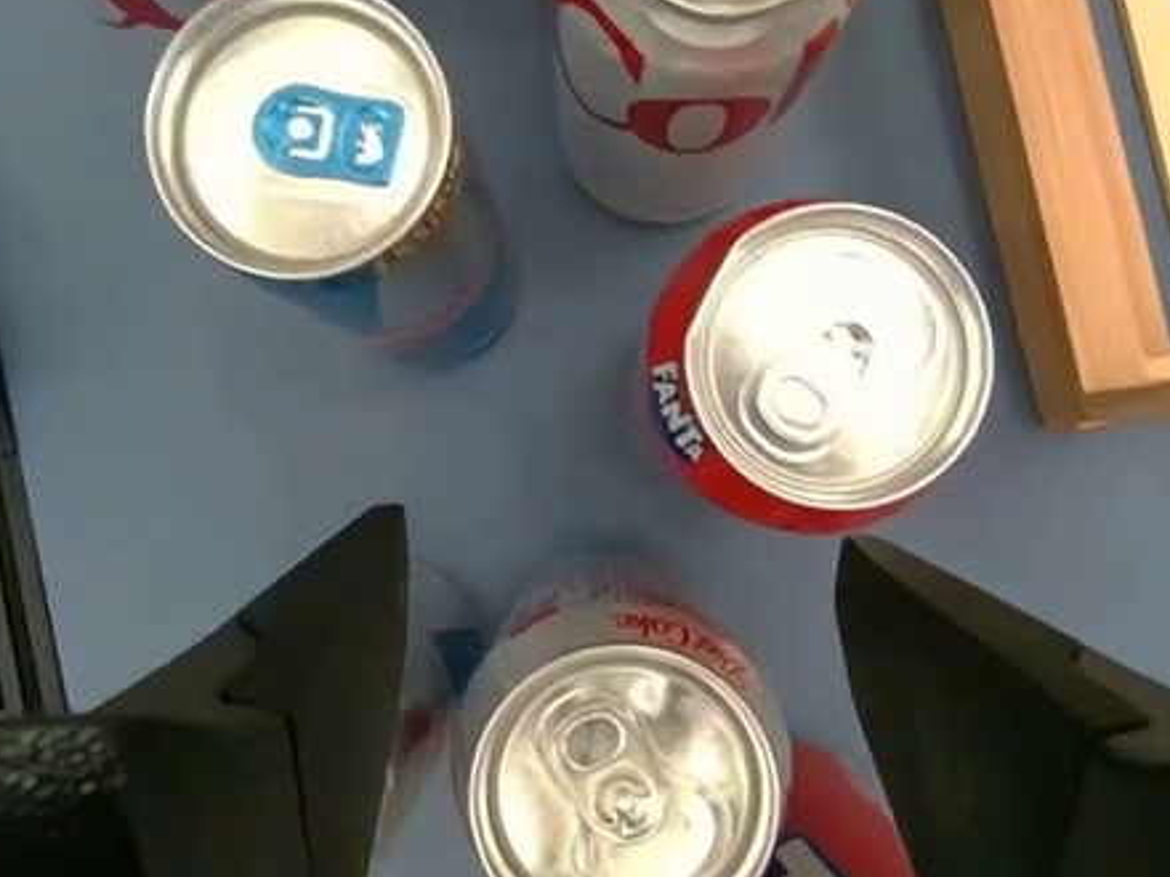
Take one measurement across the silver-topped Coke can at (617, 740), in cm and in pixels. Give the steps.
Physical size ≈ 6.0 cm
Edges: (456, 740), (788, 740)
Size in the image = 788 - 456 = 332 px
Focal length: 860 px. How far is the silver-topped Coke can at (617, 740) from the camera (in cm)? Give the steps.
Depth = focal length * physical size / size in the image = 860 * 6.0 / 332 = 15.5 cm
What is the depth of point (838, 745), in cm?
26.8
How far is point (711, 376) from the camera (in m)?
0.153
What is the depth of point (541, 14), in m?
0.276
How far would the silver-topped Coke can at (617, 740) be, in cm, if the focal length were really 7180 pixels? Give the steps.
Depth = focal length * physical size / size in the image = 7180 * 6.0 / 332 = 129.8 cm
